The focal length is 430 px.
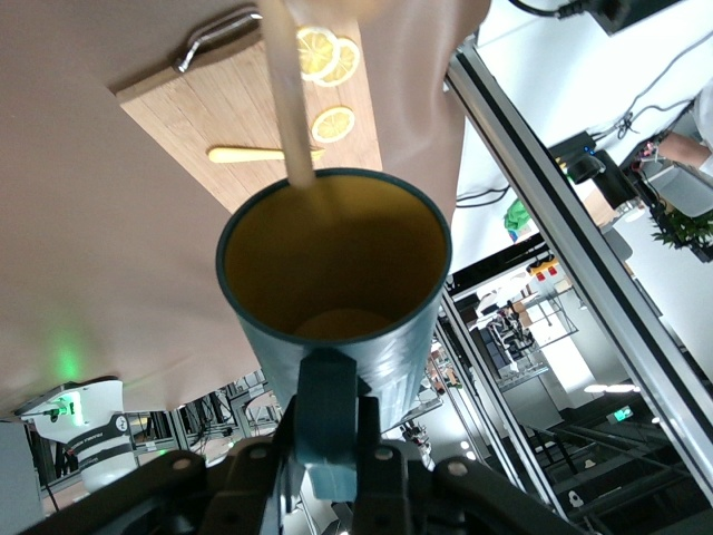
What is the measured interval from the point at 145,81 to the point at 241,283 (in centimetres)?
32.4

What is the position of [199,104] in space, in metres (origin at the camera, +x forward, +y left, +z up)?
(0.429, 0.160, 0.168)

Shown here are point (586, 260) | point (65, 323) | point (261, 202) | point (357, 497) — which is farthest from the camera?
point (65, 323)

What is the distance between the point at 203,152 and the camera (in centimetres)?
49.0

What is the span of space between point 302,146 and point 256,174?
0.456 meters

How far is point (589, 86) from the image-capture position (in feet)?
2.614

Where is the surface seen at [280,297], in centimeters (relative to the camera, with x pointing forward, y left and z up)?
(20.5, 3.8, -1.2)

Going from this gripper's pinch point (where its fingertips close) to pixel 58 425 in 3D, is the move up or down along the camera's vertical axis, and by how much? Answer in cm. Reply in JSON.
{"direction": "down", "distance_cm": 29.4}

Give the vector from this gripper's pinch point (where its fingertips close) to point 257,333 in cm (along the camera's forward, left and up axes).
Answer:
(-2.7, 2.2, 4.3)

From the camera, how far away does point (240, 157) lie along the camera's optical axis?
1.702 ft

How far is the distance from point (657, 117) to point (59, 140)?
4.161 ft

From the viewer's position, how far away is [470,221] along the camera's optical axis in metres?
1.188

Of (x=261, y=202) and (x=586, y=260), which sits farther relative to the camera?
(x=586, y=260)

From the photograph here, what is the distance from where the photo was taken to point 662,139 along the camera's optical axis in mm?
1192

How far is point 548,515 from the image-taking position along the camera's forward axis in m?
0.092

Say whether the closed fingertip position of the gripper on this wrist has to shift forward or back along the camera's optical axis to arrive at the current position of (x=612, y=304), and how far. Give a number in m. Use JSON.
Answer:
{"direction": "forward", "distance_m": 0.265}

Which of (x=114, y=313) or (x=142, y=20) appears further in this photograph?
(x=114, y=313)

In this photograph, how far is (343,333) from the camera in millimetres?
228

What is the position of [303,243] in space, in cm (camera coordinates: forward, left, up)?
(19.6, 2.6, 1.3)

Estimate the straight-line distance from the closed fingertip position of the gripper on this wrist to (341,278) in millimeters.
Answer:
81

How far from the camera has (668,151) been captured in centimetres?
157.6

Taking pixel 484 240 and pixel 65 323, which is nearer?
pixel 65 323

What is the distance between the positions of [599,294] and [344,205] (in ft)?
1.168

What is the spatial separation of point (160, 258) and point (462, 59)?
0.524m

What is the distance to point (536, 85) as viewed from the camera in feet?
2.341

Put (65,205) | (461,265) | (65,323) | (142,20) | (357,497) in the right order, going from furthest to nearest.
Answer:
(461,265) → (65,323) → (65,205) → (142,20) → (357,497)

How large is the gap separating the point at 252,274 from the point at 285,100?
0.077m
